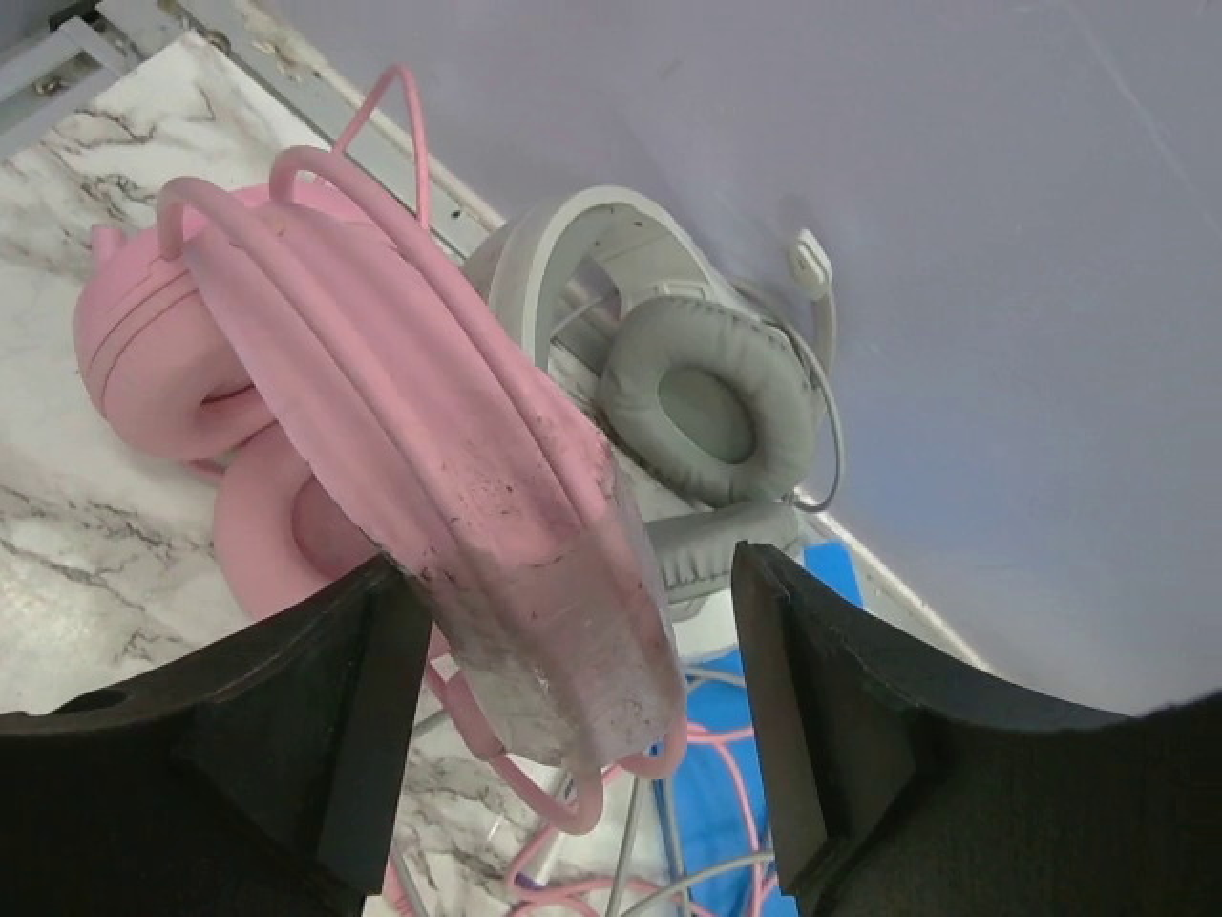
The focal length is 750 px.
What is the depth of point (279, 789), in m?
0.082
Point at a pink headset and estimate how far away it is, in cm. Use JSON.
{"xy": [287, 342], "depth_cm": 12.4}
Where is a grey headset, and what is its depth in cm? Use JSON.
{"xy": [707, 386], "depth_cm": 33.8}
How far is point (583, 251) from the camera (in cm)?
27.2
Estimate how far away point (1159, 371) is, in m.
0.270
